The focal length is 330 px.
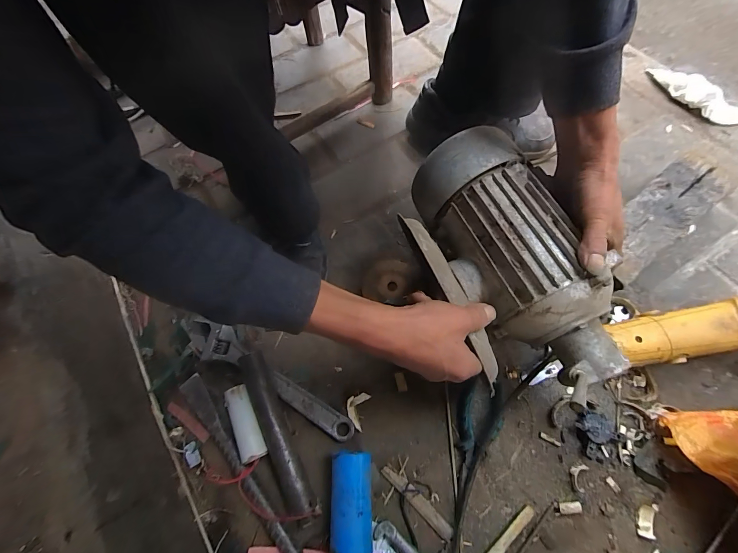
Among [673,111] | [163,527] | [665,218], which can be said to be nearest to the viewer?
[163,527]

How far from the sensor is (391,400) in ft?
1.518

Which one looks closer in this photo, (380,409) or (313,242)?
(380,409)

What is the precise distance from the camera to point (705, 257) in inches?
20.93

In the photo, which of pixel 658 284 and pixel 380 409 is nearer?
pixel 380 409

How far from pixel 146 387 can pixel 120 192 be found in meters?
0.391

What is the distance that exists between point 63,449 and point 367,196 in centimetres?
53.3

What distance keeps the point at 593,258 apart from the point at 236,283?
32.7cm

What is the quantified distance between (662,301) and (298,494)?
59.0cm

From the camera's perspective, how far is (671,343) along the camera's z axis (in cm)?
41.5

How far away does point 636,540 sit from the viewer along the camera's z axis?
38.8 cm

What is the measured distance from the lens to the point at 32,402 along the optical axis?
34.7 cm

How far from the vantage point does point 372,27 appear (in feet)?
1.929

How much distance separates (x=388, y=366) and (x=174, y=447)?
0.317m

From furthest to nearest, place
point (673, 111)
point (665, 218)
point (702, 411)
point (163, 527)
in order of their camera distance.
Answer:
point (673, 111) > point (665, 218) > point (702, 411) > point (163, 527)

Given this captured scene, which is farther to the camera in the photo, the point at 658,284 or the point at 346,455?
the point at 658,284

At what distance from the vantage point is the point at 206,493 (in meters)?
0.436

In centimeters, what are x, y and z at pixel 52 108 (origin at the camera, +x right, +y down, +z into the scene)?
(-17.4, -9.3, 17.9)

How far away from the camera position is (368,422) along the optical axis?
1.486 feet

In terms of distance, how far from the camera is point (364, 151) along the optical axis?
2.167 ft

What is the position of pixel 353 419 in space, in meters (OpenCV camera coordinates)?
(-0.021, 0.199, 0.453)

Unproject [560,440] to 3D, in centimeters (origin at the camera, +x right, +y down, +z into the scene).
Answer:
(25.3, 21.7, 43.0)

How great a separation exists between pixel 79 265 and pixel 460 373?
62.6cm
